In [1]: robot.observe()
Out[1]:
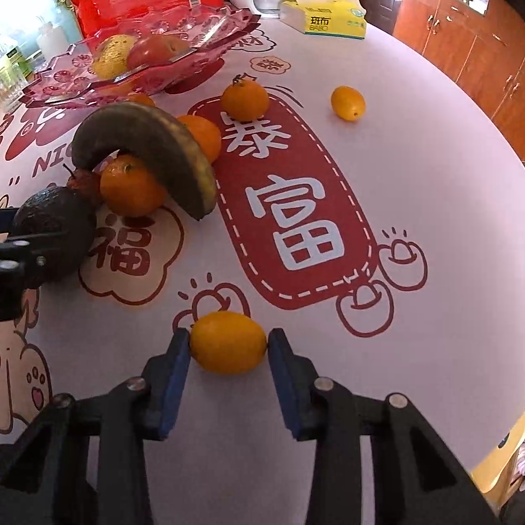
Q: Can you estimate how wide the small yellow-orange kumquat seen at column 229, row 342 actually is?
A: 35 millimeters.
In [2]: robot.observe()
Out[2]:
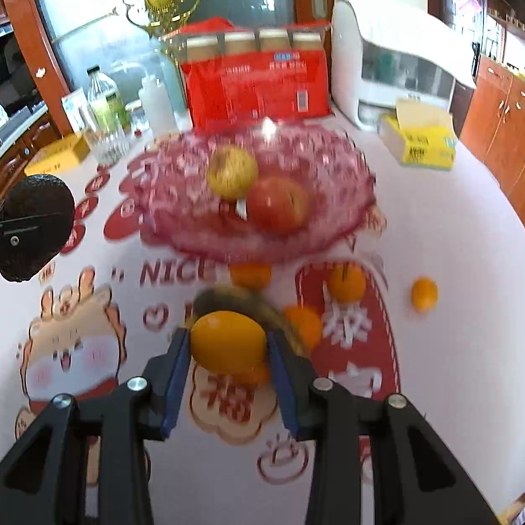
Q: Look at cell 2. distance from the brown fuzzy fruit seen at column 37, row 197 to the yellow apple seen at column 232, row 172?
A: 223 millimeters.
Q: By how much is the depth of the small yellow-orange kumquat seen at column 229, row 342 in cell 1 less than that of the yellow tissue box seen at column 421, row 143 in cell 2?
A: 201 millimeters.
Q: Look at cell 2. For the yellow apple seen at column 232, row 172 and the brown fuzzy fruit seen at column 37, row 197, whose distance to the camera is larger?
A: The yellow apple.
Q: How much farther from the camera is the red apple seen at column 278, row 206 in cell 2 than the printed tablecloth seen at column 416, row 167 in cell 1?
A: 86 millimeters.
